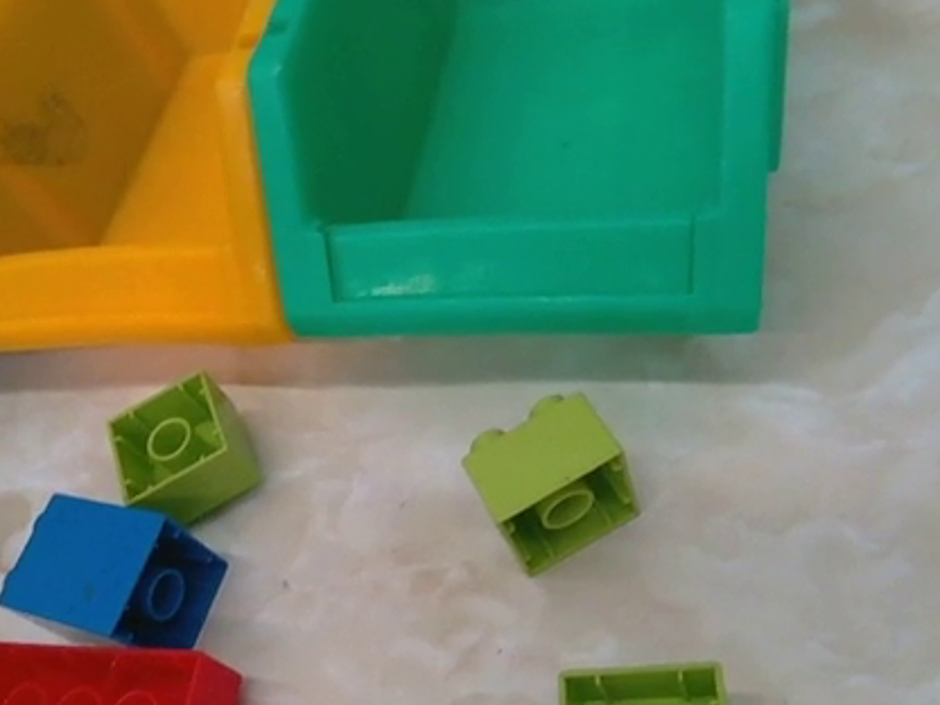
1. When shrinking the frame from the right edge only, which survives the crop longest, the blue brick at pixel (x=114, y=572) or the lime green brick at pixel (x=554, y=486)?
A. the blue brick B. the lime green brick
A
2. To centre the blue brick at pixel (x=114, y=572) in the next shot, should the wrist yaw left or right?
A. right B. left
B
